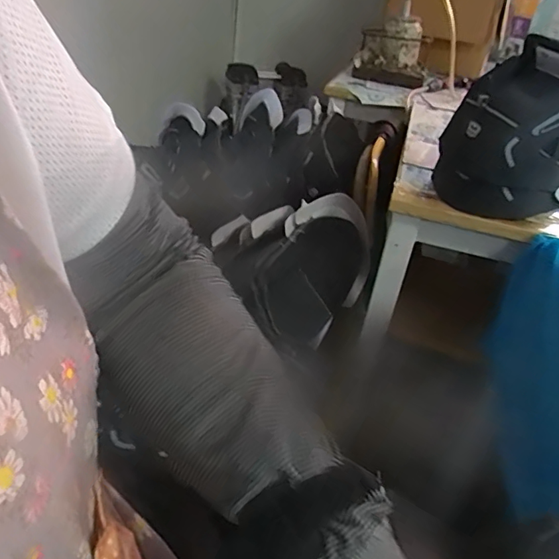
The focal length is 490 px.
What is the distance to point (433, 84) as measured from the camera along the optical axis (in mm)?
1301

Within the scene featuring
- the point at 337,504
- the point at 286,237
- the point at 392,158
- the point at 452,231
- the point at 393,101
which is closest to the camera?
the point at 337,504

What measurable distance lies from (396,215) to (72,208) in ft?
1.722

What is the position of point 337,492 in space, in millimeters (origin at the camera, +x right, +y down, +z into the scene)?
(29, 105, 242)

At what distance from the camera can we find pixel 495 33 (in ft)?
4.293

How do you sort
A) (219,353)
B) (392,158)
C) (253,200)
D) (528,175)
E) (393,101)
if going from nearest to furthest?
(219,353), (528,175), (253,200), (392,158), (393,101)

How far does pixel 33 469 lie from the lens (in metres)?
0.193

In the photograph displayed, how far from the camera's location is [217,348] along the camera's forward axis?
0.920 feet

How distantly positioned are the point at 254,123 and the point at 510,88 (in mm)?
486

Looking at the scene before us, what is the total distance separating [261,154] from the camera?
90.8 cm

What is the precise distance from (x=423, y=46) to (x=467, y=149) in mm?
844

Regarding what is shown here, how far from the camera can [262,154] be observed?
907 mm

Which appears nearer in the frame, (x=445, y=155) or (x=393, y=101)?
(x=445, y=155)

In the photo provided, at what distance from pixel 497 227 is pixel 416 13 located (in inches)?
34.23

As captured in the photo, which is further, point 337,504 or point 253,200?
point 253,200

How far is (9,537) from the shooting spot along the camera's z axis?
7.21 inches

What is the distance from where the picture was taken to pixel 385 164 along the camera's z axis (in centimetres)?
97.8

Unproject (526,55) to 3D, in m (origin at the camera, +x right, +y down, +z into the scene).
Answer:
(0.314, -0.285, 0.616)

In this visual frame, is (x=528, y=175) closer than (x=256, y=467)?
No

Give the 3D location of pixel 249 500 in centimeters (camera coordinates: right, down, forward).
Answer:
(-1.5, 11.0, 24.5)

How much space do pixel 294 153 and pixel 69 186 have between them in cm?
71.4

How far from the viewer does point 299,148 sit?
92.3 centimetres

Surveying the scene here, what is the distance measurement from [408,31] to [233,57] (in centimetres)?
116.1
